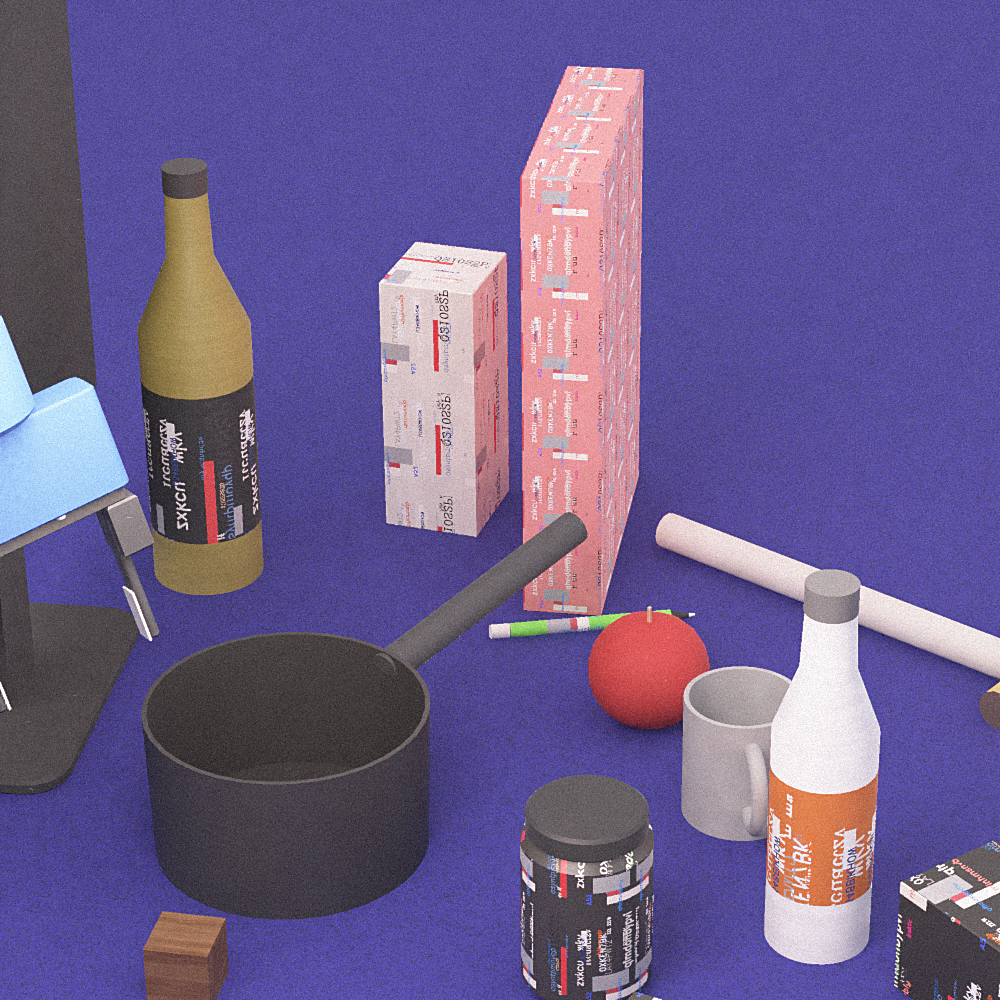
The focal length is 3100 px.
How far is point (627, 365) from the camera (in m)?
2.156
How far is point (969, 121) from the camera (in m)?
2.907
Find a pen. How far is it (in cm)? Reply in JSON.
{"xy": [562, 625], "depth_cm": 207.6}
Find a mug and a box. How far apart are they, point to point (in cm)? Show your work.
Mug: pixel (729, 750), depth ~ 183.3 cm
Box: pixel (582, 328), depth ~ 200.1 cm
Offset in the image plane ~ 27.2 cm
Depth offset = 200.1 - 183.3 = 16.8 cm
Straight-line distance = sqrt(offset in the image plane**2 + depth offset**2) = sqrt(27.2**2 + 16.8**2) = 32.0 cm
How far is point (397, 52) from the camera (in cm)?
309.1
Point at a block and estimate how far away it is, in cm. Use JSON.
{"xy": [186, 957], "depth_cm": 170.6}
